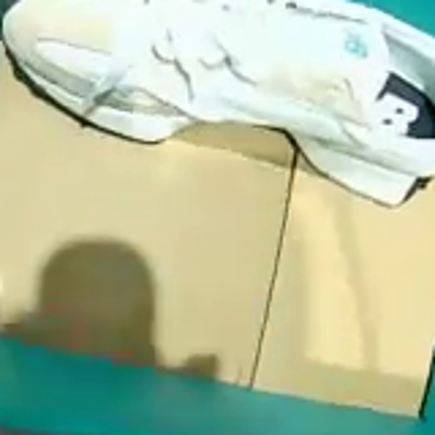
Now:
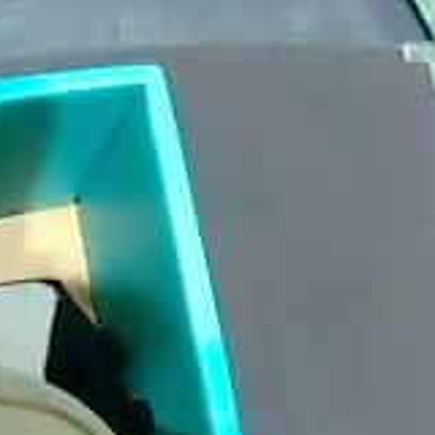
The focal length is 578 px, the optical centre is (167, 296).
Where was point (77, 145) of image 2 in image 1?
out of view
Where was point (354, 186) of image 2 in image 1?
out of view
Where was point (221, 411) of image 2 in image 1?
out of view
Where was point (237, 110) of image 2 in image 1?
out of view
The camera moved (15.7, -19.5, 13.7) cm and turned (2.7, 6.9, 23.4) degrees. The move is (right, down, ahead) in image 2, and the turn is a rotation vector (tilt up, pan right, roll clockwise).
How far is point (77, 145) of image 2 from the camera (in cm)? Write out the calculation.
Match in image 1: out of view, so can't triangulate
Estimated depth ≈ 19.8 cm
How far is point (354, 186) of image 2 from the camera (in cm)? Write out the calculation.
Match in image 1: out of view, so can't triangulate
Estimated depth ≈ 34.5 cm
